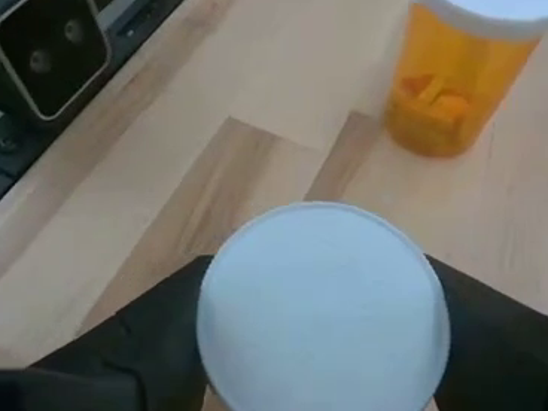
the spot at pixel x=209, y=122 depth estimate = 19 cm
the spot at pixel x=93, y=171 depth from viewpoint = 18 cm
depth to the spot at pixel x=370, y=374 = 8 cm
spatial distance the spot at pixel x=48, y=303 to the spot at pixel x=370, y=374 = 12 cm
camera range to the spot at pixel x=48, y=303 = 16 cm
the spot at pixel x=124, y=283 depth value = 16 cm
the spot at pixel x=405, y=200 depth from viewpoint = 18 cm
